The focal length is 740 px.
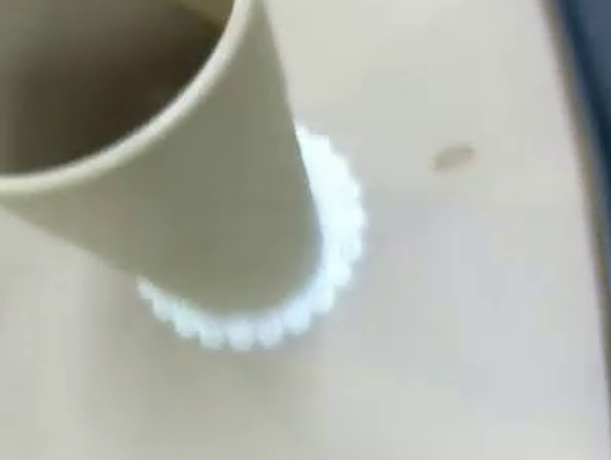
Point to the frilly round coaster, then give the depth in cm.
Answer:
(242, 326), 28.3 cm

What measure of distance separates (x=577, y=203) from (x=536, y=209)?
0.056ft

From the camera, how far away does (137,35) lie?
21.5cm

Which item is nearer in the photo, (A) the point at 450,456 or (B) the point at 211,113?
(B) the point at 211,113

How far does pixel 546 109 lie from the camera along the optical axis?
295 mm

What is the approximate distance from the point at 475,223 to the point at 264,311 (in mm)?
88

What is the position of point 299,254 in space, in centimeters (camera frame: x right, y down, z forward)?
(-0.2, 0.8, 25.3)

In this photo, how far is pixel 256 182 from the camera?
18.4 centimetres

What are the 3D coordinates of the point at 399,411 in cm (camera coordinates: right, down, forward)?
(3.5, 6.5, 26.3)

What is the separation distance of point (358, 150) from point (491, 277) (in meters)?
0.074

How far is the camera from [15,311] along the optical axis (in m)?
0.303

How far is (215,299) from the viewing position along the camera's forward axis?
250mm

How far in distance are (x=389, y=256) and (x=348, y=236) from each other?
0.70 inches

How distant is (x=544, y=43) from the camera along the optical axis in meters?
0.306

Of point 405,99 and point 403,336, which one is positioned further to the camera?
point 405,99

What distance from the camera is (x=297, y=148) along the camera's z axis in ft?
0.698

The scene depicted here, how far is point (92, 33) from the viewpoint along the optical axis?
0.206 meters

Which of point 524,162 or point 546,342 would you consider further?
point 524,162
